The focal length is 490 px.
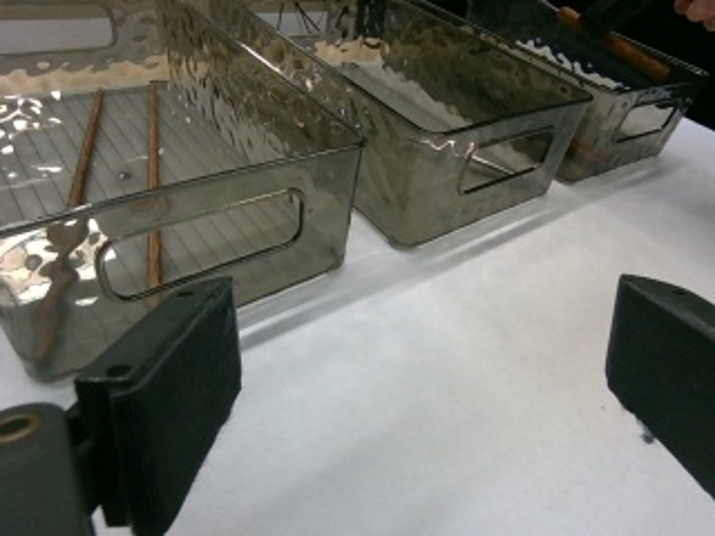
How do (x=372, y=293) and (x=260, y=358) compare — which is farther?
(x=372, y=293)

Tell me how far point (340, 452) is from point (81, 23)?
35.1cm

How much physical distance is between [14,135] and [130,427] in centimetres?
33.7

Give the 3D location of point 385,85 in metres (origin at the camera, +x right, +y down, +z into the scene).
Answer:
(0.028, -0.177, 0.469)

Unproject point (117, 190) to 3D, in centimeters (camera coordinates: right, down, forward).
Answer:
(-13.9, -4.5, 29.0)

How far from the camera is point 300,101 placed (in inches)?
9.92

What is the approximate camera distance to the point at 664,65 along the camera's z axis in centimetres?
41.1

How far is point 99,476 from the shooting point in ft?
0.211

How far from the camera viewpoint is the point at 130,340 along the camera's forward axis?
75mm

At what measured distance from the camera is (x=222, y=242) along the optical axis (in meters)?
0.265

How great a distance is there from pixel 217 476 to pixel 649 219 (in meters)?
0.340

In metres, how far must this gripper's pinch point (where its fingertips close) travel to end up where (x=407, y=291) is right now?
0.148

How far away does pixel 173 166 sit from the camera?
12.39 inches

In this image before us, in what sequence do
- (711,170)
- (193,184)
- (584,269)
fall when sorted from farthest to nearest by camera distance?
(711,170) → (584,269) → (193,184)

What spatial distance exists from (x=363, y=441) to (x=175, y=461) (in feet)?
0.426

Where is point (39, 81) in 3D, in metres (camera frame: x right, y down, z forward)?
(-0.227, -0.134, 0.359)

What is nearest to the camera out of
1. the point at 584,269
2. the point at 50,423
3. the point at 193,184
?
the point at 50,423

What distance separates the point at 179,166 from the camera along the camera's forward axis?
316 millimetres

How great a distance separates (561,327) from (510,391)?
2.32 inches

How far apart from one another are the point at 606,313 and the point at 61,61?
15.94 inches

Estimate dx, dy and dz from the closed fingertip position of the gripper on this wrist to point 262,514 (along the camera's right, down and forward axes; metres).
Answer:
(-0.049, 0.077, 0.055)

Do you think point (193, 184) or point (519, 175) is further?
point (519, 175)

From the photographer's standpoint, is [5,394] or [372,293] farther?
[372,293]

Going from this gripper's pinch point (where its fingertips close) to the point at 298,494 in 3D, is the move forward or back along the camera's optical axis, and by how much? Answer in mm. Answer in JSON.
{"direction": "forward", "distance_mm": 61}

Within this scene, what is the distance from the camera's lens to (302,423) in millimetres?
195

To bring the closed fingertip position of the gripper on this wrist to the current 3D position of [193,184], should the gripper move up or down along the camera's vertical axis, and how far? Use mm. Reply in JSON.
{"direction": "up", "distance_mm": 38}

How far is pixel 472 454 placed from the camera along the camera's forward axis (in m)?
0.193
